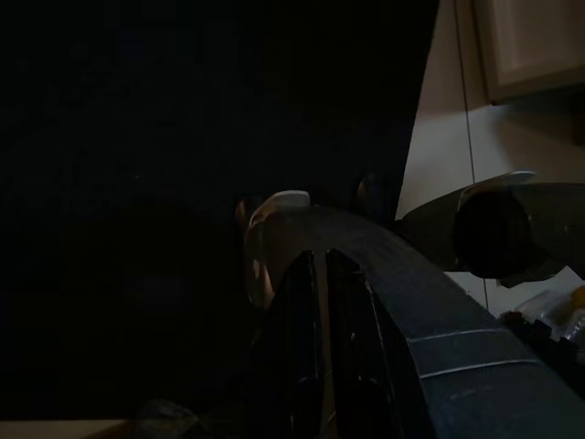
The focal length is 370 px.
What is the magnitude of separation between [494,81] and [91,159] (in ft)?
2.32

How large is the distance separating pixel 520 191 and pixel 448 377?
29.8 centimetres

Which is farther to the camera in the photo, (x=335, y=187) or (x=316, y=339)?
(x=335, y=187)

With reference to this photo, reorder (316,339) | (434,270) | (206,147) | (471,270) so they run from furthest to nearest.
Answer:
(206,147)
(471,270)
(434,270)
(316,339)

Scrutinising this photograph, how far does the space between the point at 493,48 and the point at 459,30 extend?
0.229ft

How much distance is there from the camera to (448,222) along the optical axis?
0.41 meters

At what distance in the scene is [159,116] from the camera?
0.53m

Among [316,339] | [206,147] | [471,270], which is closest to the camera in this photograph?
[316,339]

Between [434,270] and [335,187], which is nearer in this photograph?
[434,270]

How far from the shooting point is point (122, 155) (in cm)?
52.5

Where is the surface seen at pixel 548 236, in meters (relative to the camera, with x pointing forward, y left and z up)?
(0.312, -0.213, -0.015)

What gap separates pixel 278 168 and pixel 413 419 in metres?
0.54

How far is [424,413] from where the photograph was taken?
63 millimetres

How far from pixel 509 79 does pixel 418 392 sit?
78.2cm

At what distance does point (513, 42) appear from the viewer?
2.187 ft

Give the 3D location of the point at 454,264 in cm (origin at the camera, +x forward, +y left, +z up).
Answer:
(41.3, -17.6, -5.2)

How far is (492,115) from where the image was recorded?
733mm

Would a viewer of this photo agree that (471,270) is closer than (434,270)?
No

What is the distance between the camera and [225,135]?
0.56m

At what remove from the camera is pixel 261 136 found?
22.90 inches

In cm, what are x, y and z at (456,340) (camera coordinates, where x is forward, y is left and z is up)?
(12.2, -5.3, -4.0)

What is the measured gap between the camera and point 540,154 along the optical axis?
30.85 inches

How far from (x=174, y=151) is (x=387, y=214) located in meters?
0.38
